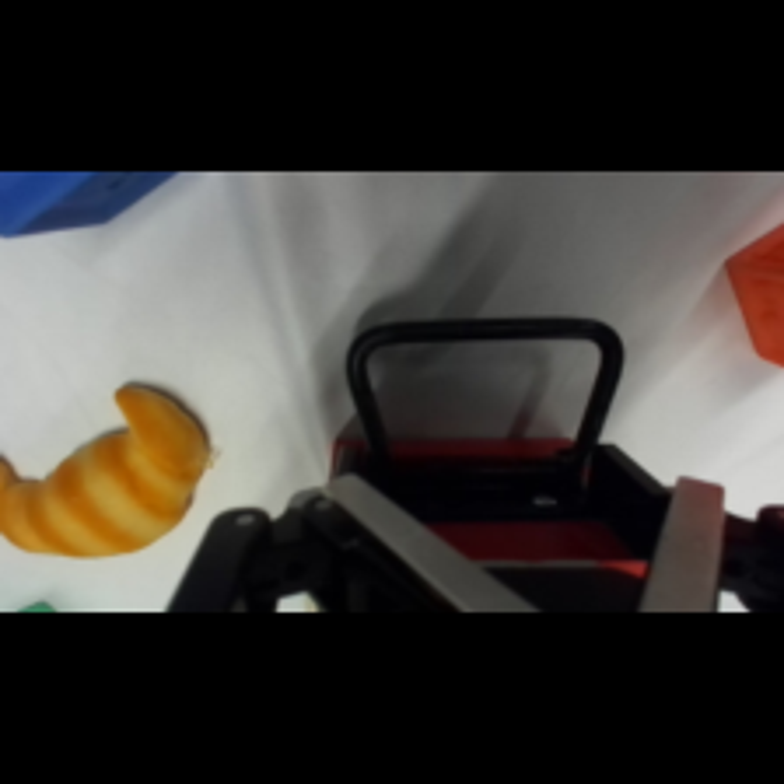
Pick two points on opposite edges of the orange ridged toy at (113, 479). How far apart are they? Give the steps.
Real span: about 9.9 cm
Endpoints: (14, 541), (199, 427)
Span in pixels = sqrt((199 - 14)^2 + (541 - 427)^2) = 217 px
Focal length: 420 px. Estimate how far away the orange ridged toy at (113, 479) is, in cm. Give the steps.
Depth = focal length * real span / span in pixels = 420 * 9.9 / 217 = 19.2 cm
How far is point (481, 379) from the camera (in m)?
0.199
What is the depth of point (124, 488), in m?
0.184
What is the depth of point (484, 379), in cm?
20.0
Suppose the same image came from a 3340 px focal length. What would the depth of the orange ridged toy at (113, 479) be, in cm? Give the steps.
Depth = focal length * real span / span in pixels = 3340 * 9.9 / 217 = 152.4 cm
